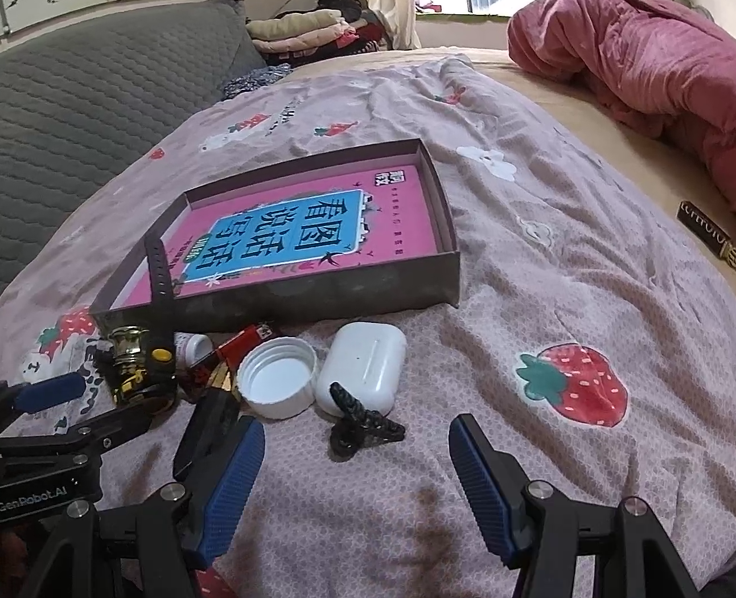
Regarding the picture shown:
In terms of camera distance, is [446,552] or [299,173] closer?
[446,552]

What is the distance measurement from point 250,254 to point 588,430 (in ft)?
0.919

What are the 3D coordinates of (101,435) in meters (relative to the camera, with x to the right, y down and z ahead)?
(-0.125, 0.061, 0.118)

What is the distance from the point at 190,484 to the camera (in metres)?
0.072

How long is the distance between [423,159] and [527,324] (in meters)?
0.231

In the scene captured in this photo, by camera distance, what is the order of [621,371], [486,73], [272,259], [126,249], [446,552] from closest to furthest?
[446,552]
[621,371]
[272,259]
[126,249]
[486,73]

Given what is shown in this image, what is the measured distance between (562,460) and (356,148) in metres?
0.356

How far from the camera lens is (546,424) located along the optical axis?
141 mm

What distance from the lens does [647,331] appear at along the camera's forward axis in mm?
172

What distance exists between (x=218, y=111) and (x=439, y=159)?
77.1 cm

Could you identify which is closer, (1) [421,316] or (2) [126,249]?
(1) [421,316]

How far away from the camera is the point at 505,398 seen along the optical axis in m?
0.161

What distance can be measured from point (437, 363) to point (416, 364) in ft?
0.040

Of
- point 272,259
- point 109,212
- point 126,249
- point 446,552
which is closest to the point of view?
point 446,552

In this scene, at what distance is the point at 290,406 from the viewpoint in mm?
185

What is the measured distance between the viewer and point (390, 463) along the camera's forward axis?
0.501ft

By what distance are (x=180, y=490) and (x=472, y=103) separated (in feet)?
2.055

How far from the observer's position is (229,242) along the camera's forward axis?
32.0 centimetres

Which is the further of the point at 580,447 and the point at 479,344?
the point at 479,344

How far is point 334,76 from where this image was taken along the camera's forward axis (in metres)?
0.838

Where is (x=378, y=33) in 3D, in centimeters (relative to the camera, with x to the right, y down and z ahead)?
(8.3, -185.8, 191.3)

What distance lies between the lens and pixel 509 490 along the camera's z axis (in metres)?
0.072

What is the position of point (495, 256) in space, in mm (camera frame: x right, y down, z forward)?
(86, -30, 223)
